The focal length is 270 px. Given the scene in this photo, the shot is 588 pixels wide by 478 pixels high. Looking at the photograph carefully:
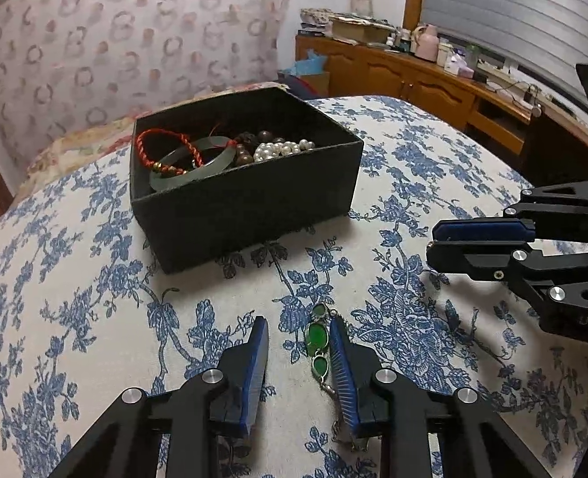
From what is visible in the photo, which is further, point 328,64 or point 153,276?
point 328,64

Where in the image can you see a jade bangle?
(207,162)

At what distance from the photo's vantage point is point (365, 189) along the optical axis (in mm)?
209

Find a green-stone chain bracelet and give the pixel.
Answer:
(317, 345)

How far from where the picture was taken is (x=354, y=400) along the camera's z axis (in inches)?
2.65

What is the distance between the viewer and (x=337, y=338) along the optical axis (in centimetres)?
10.1

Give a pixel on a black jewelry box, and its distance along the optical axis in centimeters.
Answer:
(251, 204), 14.1 centimeters

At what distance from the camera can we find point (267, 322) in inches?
4.82

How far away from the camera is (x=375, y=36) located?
1.316 m

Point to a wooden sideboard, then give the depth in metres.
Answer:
[433, 84], 1.074 metres

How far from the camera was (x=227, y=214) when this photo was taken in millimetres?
138

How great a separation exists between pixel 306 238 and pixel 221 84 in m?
2.079

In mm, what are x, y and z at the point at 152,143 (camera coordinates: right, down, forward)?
(-118, -81, 195)

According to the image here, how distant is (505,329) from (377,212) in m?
0.122

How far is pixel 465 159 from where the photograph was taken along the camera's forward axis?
26.5 centimetres

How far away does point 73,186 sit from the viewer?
21.9 centimetres

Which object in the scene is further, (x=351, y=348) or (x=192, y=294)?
(x=192, y=294)

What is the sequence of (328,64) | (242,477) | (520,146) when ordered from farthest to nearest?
(328,64), (520,146), (242,477)

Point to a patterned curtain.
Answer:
[123,36]

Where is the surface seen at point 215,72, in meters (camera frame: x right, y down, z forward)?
(-0.586, -1.247, 1.692)

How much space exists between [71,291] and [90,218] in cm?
7.4

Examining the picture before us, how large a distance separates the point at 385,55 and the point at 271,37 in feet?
3.122
